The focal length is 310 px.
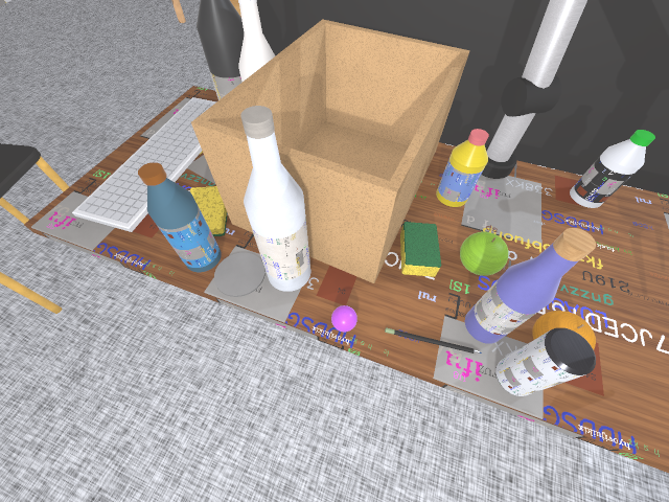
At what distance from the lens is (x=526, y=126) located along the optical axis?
1.979ft

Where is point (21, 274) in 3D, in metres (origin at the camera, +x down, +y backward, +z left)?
(0.099, -1.305, 1.316)

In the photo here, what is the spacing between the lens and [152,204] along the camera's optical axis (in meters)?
0.421

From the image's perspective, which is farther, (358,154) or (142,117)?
(142,117)

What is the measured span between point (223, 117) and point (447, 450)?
1.100 m

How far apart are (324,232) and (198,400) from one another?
34.92 inches

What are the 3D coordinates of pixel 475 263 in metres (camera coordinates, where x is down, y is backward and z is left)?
(0.020, -0.512, -0.232)

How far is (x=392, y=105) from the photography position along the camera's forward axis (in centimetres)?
69.1

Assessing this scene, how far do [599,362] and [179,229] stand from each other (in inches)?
25.84

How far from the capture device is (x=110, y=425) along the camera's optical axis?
0.999 meters

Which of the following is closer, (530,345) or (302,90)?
(530,345)

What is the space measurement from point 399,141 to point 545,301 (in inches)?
20.20

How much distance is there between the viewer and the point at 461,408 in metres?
1.041

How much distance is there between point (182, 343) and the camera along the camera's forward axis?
3.775ft

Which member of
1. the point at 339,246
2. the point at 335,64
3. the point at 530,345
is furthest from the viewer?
the point at 335,64

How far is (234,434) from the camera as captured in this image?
3.245 feet

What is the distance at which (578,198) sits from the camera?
64.9 centimetres
